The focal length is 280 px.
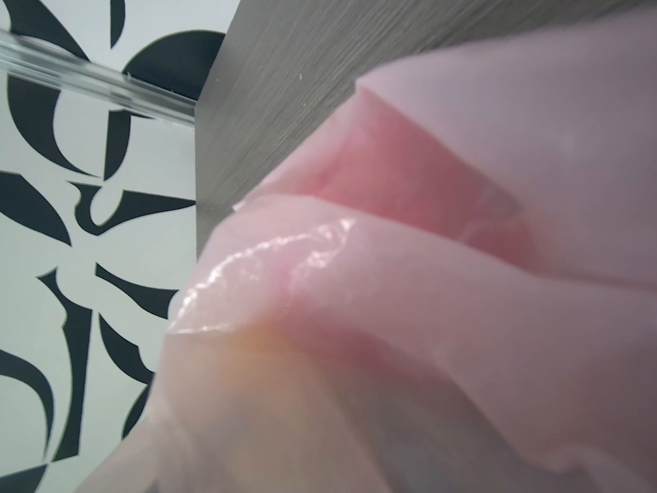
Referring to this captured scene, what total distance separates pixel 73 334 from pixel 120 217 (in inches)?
6.18

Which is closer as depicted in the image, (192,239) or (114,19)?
(114,19)

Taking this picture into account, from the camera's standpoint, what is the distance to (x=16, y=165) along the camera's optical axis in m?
0.323

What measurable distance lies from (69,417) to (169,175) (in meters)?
0.334

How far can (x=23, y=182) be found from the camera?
324mm

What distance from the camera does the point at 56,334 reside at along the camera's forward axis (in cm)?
32.0

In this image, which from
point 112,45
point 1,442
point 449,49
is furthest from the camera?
point 112,45

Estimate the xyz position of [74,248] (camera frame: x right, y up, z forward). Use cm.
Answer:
(-34.2, -0.2, 34.6)

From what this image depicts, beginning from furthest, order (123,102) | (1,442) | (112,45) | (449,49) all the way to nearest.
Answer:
(123,102), (112,45), (1,442), (449,49)

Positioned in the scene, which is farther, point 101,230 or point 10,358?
point 101,230

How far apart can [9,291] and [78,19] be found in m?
0.313

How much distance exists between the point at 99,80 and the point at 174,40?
13.5cm

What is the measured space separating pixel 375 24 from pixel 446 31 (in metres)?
0.046

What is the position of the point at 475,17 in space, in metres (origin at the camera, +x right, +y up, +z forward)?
(0.051, 0.076, 0.102)

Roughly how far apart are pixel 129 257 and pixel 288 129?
0.334 m

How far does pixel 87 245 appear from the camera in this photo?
35.6 centimetres

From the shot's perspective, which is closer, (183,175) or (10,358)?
(10,358)

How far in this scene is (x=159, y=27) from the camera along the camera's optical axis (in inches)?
13.09

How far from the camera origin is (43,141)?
344 millimetres

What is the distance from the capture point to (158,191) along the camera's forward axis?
0.425 metres

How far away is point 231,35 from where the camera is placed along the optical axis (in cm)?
30.5

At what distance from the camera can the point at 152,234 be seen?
409 millimetres

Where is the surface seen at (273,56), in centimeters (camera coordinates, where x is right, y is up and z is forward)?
(-4.6, 14.5, 22.5)
